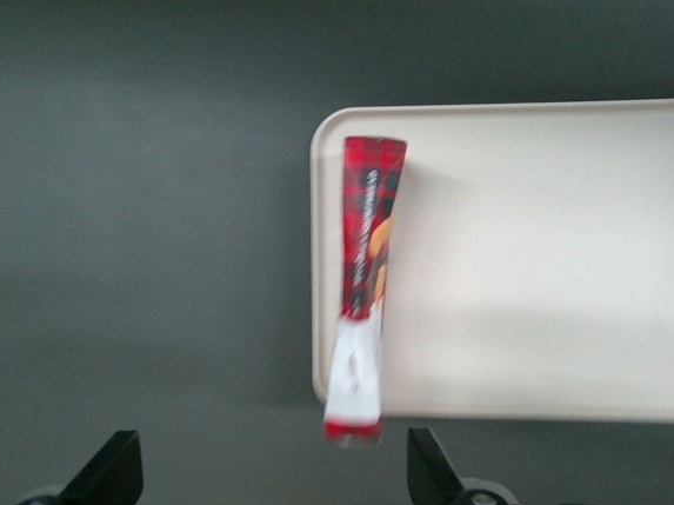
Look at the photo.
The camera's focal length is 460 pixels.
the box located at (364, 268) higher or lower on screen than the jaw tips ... higher
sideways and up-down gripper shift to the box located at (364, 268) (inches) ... 2.0 to the right / 1.6 up
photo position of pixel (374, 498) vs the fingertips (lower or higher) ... lower
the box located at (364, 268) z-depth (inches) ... 11.6
